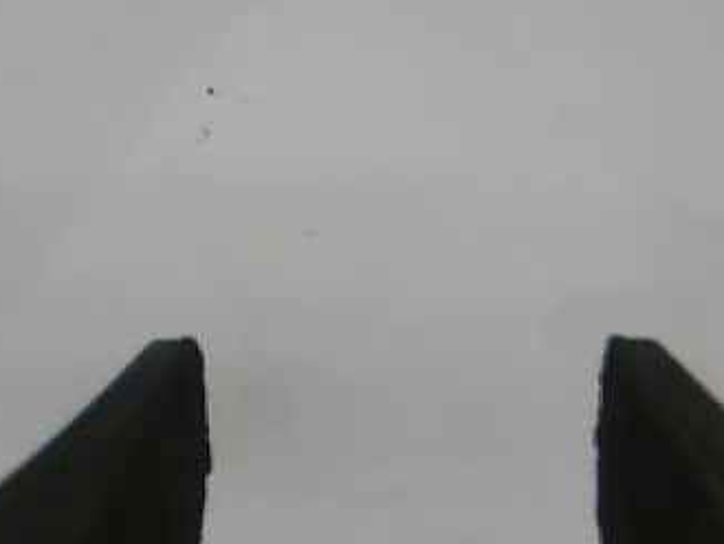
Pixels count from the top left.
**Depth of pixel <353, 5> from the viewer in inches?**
18.4 in or so.

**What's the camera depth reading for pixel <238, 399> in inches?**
Roughly 14.9 in.

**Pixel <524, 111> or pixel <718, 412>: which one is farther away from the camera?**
Pixel <524, 111> is further.

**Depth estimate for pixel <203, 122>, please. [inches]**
That's 17.4 in.

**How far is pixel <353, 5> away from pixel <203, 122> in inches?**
approx 3.3 in

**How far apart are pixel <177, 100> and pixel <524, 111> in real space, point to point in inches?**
Roughly 5.4 in.

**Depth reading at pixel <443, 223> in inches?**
Pixel <443, 223> sits about 16.0 in away.

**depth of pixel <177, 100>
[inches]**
The depth is 17.7 in.

